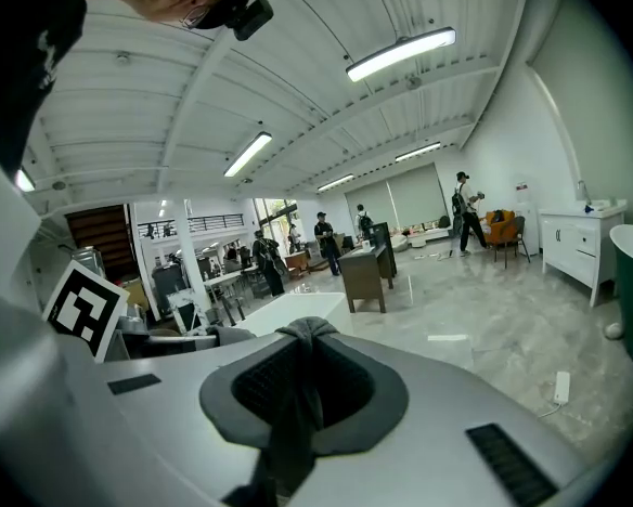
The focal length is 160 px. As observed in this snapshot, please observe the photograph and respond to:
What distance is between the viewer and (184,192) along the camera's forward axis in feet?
9.04

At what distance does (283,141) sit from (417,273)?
3.38 metres

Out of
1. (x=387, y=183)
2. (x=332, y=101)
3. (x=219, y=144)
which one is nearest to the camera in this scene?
(x=332, y=101)

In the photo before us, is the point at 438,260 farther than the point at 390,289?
Yes

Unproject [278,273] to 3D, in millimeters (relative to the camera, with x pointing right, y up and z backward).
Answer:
(-837, -439, -3509)

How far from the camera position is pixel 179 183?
265.3 centimetres

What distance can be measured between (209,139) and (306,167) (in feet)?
7.97

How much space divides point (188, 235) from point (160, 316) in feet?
5.77

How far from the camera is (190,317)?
90.15 inches

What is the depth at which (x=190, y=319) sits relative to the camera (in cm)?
228.9

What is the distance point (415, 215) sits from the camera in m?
4.32

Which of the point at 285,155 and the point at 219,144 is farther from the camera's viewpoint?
the point at 285,155

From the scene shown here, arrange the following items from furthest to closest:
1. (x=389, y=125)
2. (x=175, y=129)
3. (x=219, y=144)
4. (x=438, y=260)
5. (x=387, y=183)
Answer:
1. (x=387, y=183)
2. (x=438, y=260)
3. (x=389, y=125)
4. (x=219, y=144)
5. (x=175, y=129)

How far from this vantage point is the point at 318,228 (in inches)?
152.17

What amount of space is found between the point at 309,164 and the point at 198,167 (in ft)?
8.11

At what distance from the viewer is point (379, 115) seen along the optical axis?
2271 millimetres

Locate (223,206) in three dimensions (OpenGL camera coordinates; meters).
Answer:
(-2.977, 1.523, -4.737)

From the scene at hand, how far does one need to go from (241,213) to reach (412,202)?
5263mm

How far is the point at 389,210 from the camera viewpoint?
15.082ft

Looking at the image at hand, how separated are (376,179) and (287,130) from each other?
3.15 metres

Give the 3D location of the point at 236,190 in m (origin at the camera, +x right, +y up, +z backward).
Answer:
(-2.013, 1.615, -3.751)

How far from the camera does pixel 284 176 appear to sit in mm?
4025

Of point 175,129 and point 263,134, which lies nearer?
point 175,129
